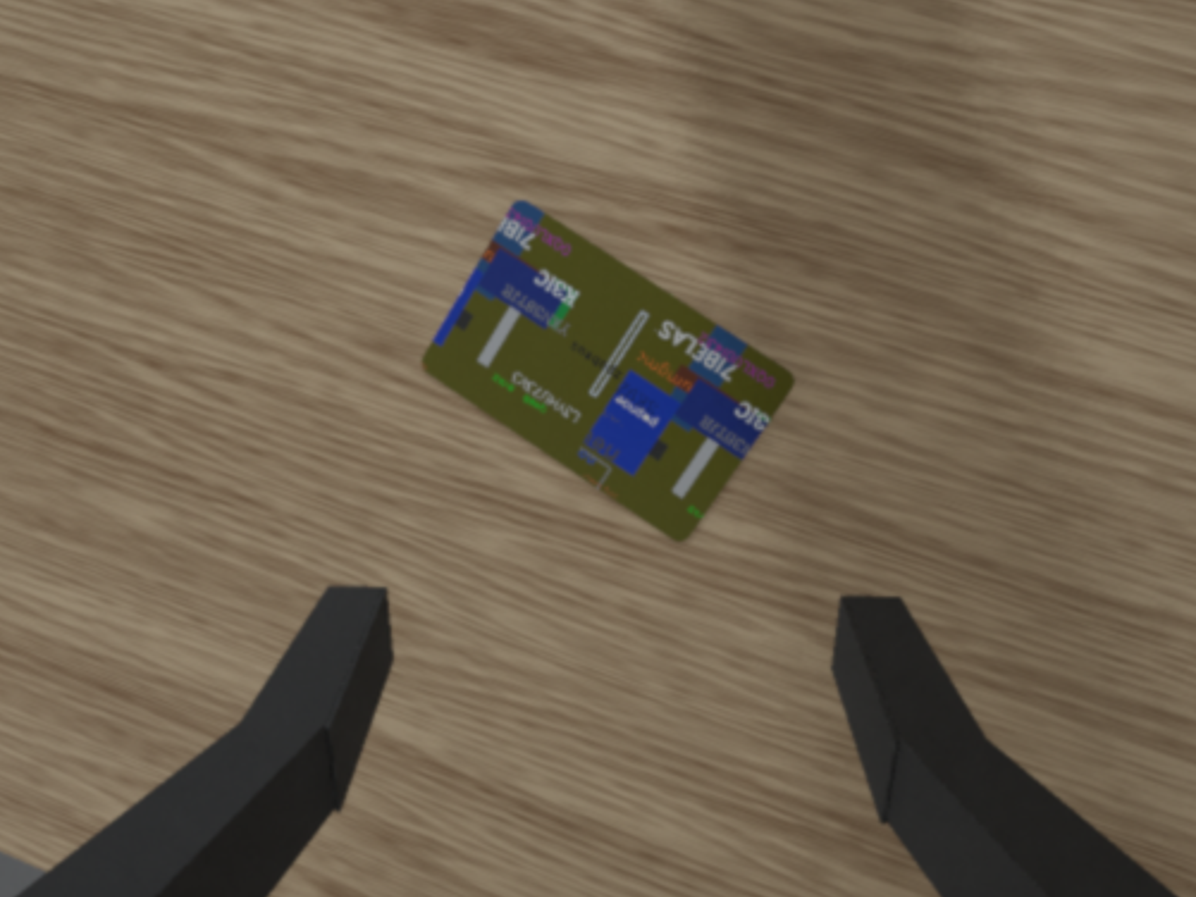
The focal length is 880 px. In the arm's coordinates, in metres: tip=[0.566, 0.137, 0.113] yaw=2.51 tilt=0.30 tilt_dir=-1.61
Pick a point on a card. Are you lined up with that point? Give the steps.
Card: pixel (605, 370)
Going straight down, the gripper lands at: (687, 445)
Offset right in the image ≈ -0.022 m
Offset up in the image ≈ 0.018 m
Image right, in the arm's axes = (cos(yaw), sin(yaw)) = (cos(2.51), sin(2.51)) = (-0.807, 0.590)
Image up, in the arm's axes = (-sin(yaw), cos(yaw)) = (-0.590, -0.807)
Move = offset right × image right + offset up × image up = -0.022 × (-0.807, 0.590) + 0.018 × (-0.590, -0.807) = (0.007, -0.028) m
Goal = tip + move = (0.566, 0.137) + (0.007, -0.028) = (0.573, 0.109) m
Distance to move = √(0.007² + (-0.028)²) = 0.029 m
Lined up (within 0.02 m)? 0.029 ≥ 0.02, so no
